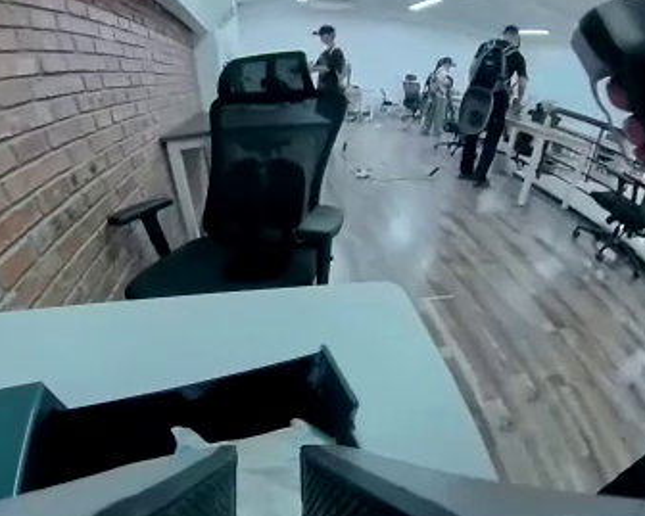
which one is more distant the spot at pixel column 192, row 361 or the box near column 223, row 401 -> The spot at pixel column 192, row 361.
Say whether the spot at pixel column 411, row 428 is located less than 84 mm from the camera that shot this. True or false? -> False.
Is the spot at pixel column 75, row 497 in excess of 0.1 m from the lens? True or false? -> False.
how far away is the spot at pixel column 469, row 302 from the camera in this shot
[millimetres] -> 1474 mm.
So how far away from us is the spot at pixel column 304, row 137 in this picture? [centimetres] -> 99.6 cm.
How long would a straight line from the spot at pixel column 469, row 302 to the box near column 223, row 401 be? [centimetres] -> 157.5 cm.
